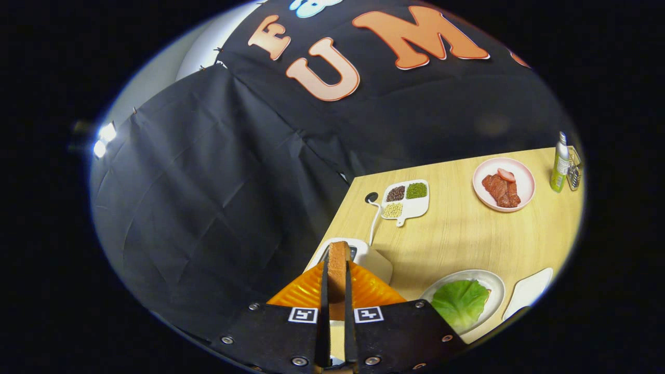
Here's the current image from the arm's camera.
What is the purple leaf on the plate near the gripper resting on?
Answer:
The leaf is green, not purple, and it rests on a whitish plate.
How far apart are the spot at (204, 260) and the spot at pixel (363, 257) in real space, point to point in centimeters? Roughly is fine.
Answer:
76
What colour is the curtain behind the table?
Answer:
Black
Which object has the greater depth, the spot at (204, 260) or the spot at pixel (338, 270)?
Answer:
spot at (204, 260)
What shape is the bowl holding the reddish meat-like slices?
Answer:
Round
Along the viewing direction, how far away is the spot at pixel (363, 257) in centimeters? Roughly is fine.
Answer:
27
